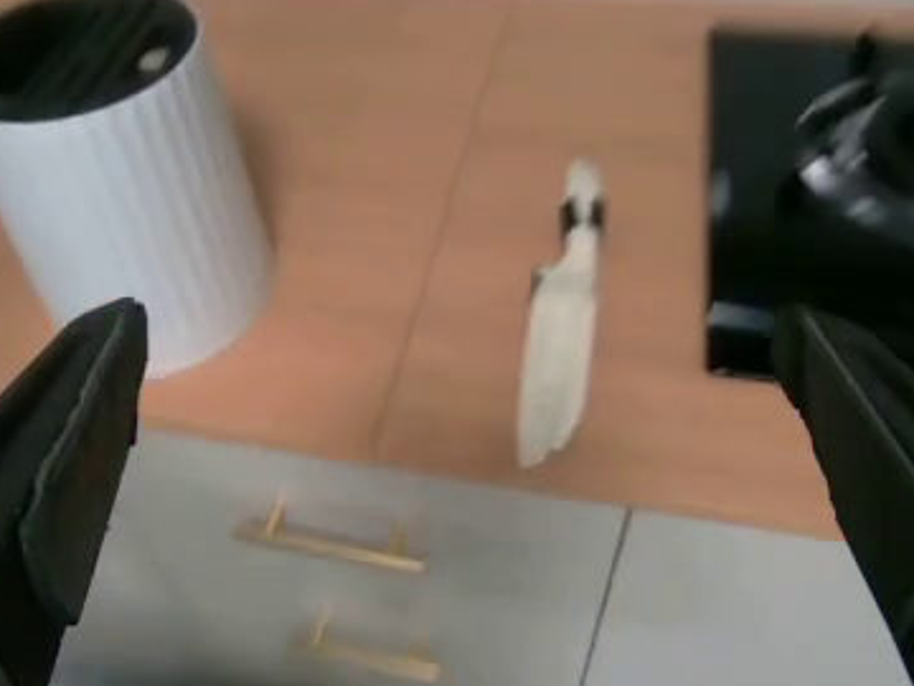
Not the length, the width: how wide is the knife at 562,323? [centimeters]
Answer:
4.4 centimetres
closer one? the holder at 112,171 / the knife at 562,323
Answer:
the holder
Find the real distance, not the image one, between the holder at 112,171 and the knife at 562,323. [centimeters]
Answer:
29.6 centimetres
